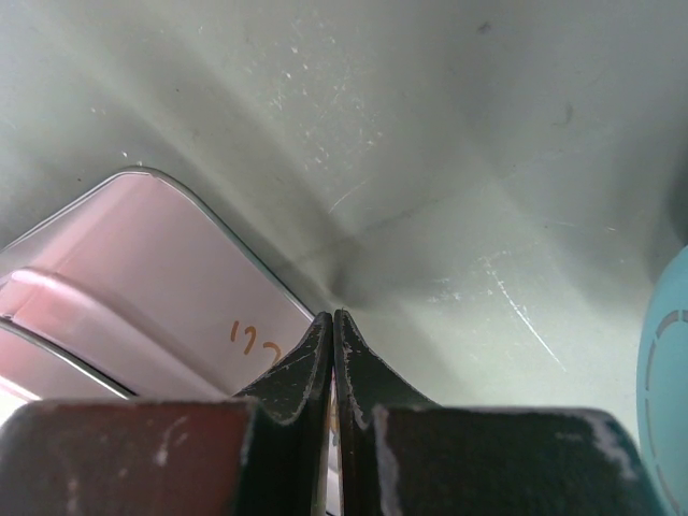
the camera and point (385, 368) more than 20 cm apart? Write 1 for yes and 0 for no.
0
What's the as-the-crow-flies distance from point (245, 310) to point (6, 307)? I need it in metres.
0.062 m
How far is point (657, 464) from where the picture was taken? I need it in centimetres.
7.5 cm, roughly.
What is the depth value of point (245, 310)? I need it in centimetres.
Around 13.9 cm.
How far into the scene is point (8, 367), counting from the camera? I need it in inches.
That's 3.8 in.
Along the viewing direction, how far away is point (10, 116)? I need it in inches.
About 5.3 in from the camera.
